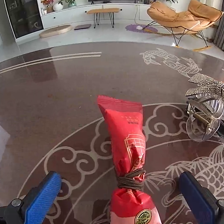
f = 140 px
true distance point x=18, y=135 to the red snack packet at x=130, y=168:
134 millimeters.
depth at point x=18, y=135:
138 millimeters.
point x=216, y=186 camera depth:
90 millimeters.
straight-line distance point x=169, y=56 to point x=74, y=67:
171 millimeters.
point x=217, y=112 camera range:
99 millimeters.
distance from point x=217, y=112 to point x=99, y=99:
105 millimeters.
3D distance between point x=101, y=27 and point x=216, y=186:
2375 millimeters.
